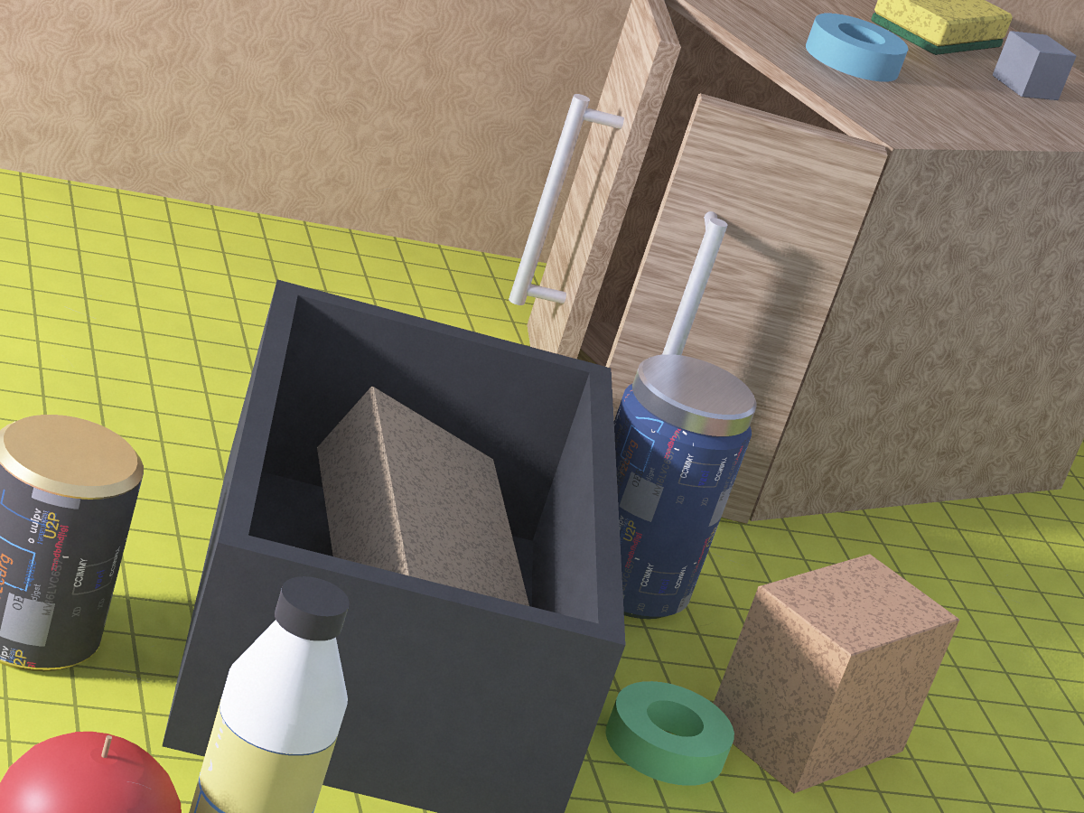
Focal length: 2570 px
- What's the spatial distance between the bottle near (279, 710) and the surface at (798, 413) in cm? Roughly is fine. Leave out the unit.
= 59
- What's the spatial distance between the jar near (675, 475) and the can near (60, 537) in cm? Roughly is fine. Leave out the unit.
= 37
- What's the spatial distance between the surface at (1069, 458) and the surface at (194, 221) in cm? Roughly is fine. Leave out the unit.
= 64
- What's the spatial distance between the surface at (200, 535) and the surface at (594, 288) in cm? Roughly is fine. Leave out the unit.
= 35
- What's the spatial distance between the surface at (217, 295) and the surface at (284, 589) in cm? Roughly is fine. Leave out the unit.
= 63
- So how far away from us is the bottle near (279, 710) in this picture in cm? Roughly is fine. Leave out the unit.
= 111
